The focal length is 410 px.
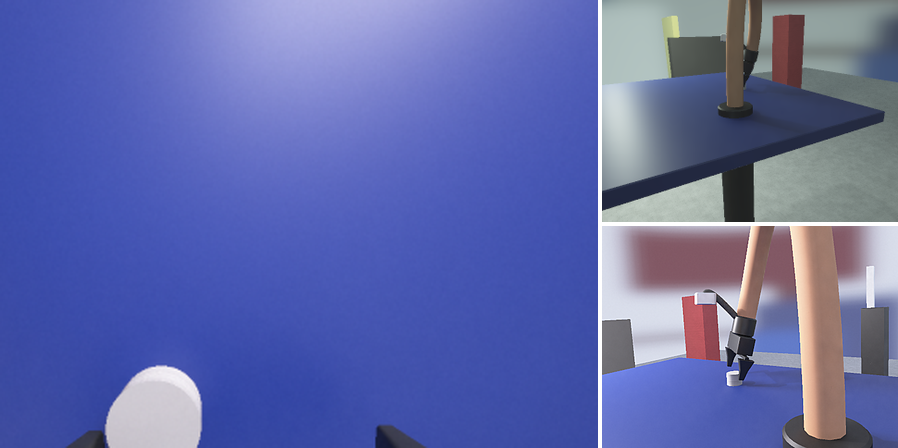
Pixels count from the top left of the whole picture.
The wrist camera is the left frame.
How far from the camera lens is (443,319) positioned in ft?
0.592

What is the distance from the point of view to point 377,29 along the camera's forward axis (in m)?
0.193

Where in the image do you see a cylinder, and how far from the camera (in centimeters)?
[154,421], 12.5 centimeters

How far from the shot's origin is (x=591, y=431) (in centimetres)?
18.8

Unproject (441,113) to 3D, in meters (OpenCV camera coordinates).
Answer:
(0.057, -0.045, 0.194)

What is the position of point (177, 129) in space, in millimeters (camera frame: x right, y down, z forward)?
(-51, -38, 166)

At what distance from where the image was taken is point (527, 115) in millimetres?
203

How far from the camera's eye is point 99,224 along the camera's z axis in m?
0.153

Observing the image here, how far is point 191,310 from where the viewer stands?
0.156 m

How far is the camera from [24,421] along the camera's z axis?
13.5cm

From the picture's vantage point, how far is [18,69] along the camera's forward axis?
0.154 m

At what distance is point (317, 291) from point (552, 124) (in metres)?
0.125
